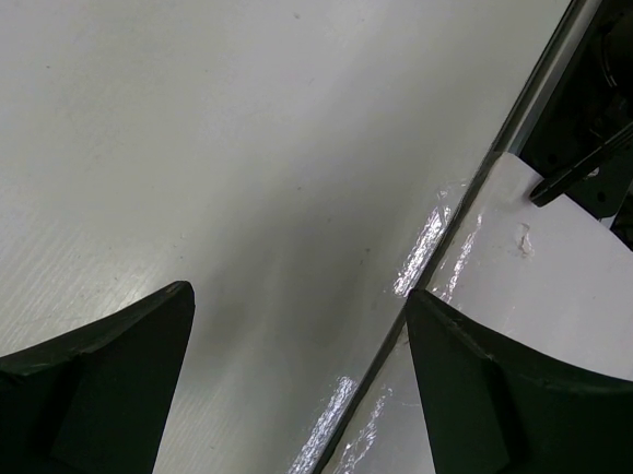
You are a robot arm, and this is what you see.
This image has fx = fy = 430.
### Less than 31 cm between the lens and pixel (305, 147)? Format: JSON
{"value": true}

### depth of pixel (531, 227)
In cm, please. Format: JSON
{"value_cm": 25.2}

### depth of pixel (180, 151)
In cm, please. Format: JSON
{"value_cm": 21.7}

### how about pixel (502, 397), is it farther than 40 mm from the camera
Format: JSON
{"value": true}

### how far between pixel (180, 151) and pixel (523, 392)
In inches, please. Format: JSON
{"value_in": 7.6}

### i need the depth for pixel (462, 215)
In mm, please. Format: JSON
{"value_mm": 248}

